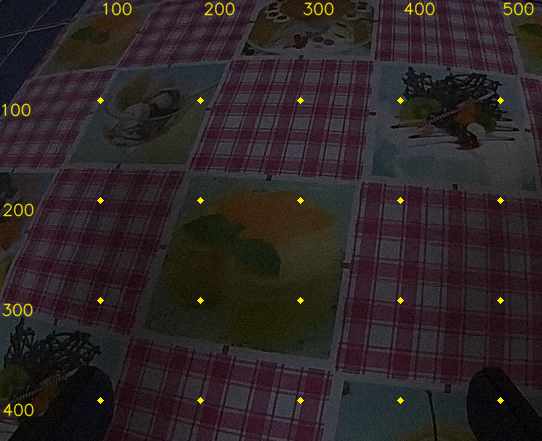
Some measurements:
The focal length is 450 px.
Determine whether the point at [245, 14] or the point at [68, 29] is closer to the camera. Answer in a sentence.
Measured from the camera, the closer of the point at [245, 14] and the point at [68, 29] is the point at [245, 14].
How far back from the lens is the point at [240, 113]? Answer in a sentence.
The point at [240, 113] sits 34.4 cm from the camera.
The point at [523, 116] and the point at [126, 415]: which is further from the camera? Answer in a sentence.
As for the point at [523, 116] and the point at [126, 415], the farther away is the point at [523, 116].
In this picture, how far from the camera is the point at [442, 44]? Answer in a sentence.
The camera depth at the point at [442, 44] is 35.1 cm.
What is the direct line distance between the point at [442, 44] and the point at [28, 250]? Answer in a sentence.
The vector from the point at [442, 44] to the point at [28, 250] has a length of 37.9 cm.
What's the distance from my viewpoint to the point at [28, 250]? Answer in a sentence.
The point at [28, 250] lies at roughly 31.2 cm from the camera.
